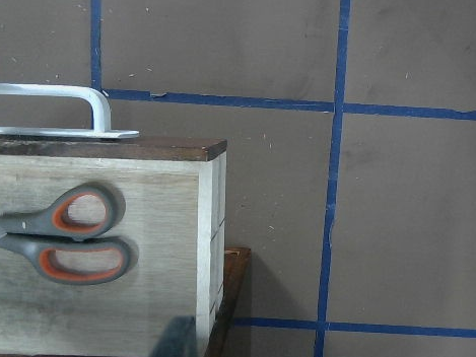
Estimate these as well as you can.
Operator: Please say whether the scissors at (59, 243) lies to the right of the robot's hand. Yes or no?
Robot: no
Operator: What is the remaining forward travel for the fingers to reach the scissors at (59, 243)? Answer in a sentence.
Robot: Along the gripper's pointing direction, the scissors at (59, 243) lies ahead of the fingertips by 15.4 centimeters.
